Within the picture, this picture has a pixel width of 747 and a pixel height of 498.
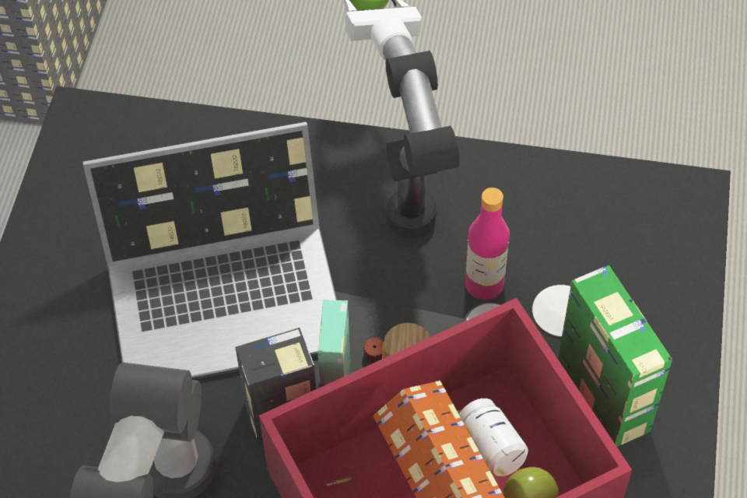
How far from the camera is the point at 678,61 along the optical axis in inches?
145.50

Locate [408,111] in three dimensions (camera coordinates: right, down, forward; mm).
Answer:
(49, -195, 2205)

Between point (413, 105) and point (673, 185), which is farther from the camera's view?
point (673, 185)

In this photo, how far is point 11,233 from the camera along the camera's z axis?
2.46m

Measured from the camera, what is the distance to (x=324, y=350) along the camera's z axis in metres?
2.14

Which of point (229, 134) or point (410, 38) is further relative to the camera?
point (229, 134)

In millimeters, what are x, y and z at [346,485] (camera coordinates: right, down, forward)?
(-38, 336, 2213)

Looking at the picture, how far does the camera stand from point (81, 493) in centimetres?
195.2

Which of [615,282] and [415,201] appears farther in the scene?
[415,201]

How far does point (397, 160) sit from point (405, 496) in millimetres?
493

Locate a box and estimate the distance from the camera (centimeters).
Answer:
(334,341), 214.9 centimeters

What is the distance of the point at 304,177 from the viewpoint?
237.5 centimetres

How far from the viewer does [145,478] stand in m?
1.97

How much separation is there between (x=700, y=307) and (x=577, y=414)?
0.37 m

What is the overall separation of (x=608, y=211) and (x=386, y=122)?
47.31 inches

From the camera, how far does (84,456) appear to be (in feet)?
7.37

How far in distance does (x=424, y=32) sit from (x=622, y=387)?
179.3 centimetres

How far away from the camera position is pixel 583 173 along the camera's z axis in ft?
8.26
